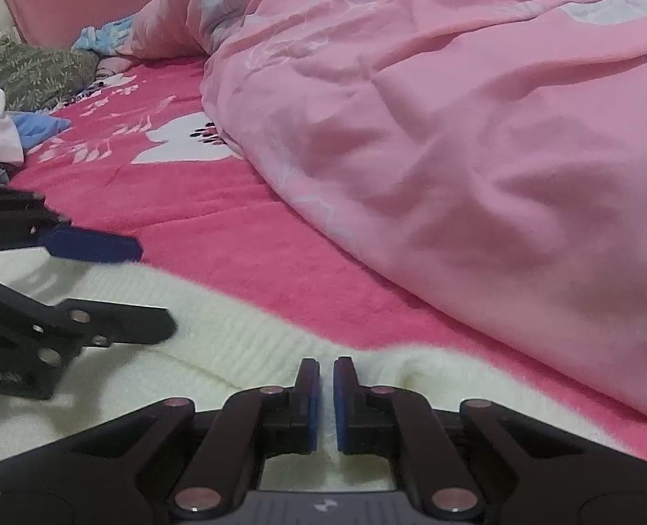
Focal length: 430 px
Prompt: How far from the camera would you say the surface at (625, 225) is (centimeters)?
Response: 11.9 cm

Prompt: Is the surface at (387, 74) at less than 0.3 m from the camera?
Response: Yes

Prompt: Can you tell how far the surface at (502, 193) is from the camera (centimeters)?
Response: 14.6 cm

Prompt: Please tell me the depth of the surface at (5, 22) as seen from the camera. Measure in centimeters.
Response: 78.2 cm

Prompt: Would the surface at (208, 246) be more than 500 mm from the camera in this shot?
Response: No

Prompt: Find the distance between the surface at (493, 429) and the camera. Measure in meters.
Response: 0.075 m

